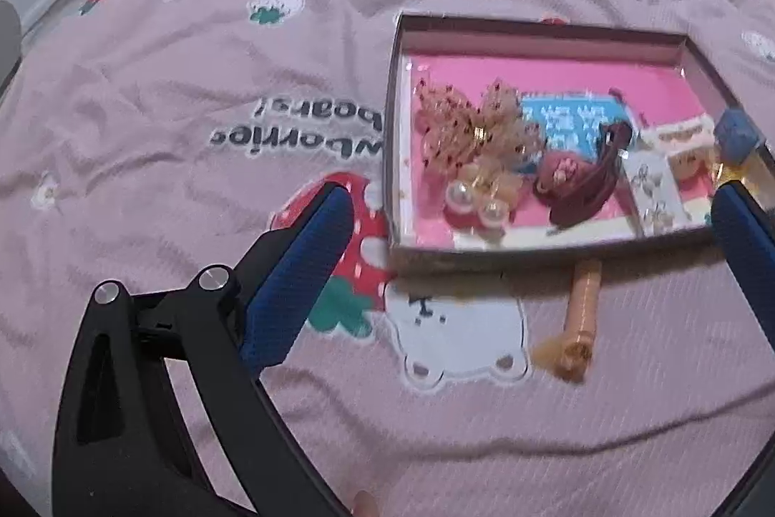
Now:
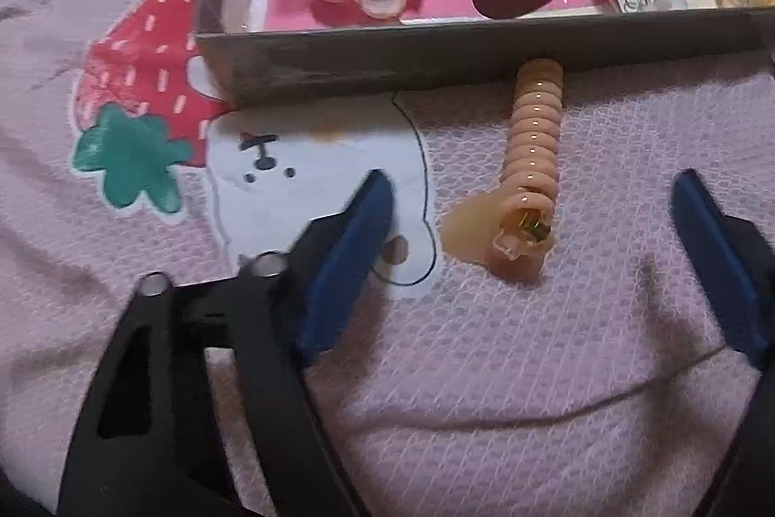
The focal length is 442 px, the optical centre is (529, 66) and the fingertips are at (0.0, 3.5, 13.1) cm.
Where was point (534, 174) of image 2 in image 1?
[583, 326]
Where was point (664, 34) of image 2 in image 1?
[665, 243]
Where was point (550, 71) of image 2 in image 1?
[595, 266]
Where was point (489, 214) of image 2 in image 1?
[558, 345]
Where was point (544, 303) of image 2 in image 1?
[585, 392]
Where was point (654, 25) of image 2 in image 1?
[658, 240]
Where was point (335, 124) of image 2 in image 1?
[468, 291]
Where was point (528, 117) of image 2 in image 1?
[581, 294]
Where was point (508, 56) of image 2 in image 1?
[570, 258]
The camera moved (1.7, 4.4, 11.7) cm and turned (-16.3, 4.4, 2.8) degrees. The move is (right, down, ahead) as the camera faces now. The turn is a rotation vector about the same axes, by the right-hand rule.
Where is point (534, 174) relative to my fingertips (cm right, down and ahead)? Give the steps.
In image 1: (583, 326)
Lens distortion: too large to triangulate
Estimated depth: about 12.9 cm
Right of the camera = (x - centre x) * depth / focal length = (534 - 529) * 12.9 / 442 = 0.1 cm
Down from the camera = (y - centre y) * depth / focal length = (174 - 66) * 12.9 / 442 = 3.2 cm
Offset = (right, down, depth) - fingertips = (0.1, 3.2, 12.9) - (0.0, 3.5, 13.1) = (0.1, -0.3, -0.2) cm
Between the fingers? yes
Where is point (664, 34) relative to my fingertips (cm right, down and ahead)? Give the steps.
In image 1: (665, 243)
Lens distortion: too large to triangulate
Estimated depth: about 17.1 cm
Right of the camera: about 5.4 cm
Down from the camera: about -1.3 cm
Offset = (right, down, depth) - fingertips = (5.4, -1.3, 17.1) - (0.0, 3.5, 13.1) = (5.4, -4.8, 4.0) cm
Between the fingers? no
